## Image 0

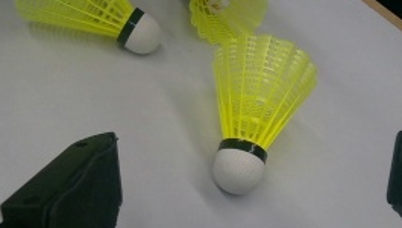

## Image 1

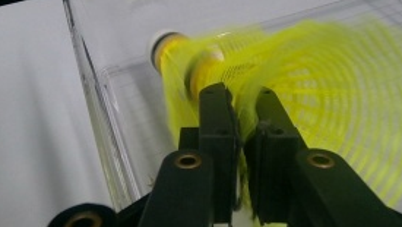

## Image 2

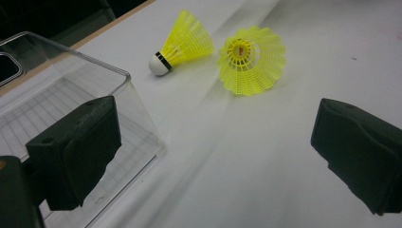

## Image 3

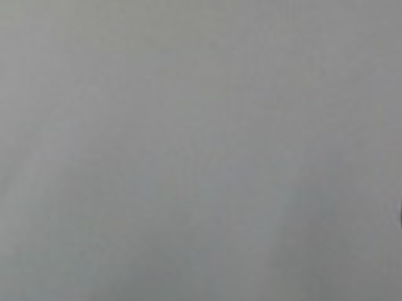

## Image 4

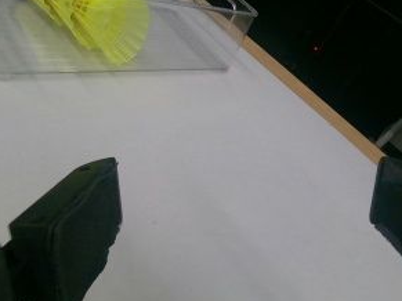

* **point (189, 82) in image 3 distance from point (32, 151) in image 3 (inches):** 1.7
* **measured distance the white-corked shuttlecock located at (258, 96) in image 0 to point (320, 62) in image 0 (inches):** 5.6
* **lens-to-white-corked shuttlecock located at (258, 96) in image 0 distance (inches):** 7.0
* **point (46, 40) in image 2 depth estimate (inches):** 9.0
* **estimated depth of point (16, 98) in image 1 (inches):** 7.6
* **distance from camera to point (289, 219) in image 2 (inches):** 5.0
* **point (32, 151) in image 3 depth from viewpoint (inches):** 6.4
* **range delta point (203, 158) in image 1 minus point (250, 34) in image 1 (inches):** -6.3
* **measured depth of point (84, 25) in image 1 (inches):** 9.2
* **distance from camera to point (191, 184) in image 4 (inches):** 9.1
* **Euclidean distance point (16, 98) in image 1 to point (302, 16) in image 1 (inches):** 8.2
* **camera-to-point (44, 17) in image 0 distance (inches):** 8.2
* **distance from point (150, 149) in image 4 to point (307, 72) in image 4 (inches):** 71.9
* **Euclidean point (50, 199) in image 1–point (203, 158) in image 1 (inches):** 4.7
